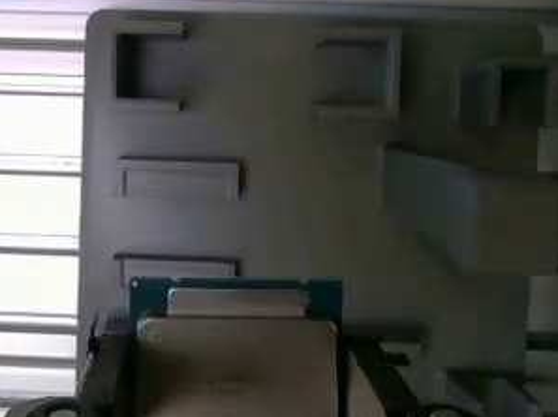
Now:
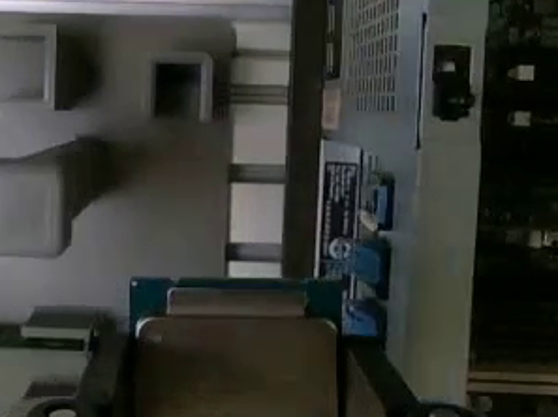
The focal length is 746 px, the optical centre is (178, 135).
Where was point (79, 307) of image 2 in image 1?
[383, 319]
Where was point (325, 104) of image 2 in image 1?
out of view
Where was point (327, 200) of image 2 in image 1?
out of view
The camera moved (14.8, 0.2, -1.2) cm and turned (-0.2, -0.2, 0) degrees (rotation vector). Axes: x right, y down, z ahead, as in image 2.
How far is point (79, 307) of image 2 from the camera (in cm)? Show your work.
In image 1: (383, 319)
Lens distortion: small
With the camera's turn undone = (383, 319) rotated by (0.2, 0.2, 0) degrees = (386, 316)
Disparity in x = 386 − 79 = 307 px
Pixels from centre = 386 − 178 = 208 px
Depth = (focal length × move right − pixels from centre × move ahead) ÷ disparity = (746 × 14.8 − 208 × (-1.2)) ÷ 307 = (11040.8 − (-249.6)) ÷ 307 = 11290.4 ÷ 307 = 36.8 cm
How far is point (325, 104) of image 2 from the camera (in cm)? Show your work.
In image 1: out of view, so can't triangulate
Depth by eye ≈ 34.2 cm
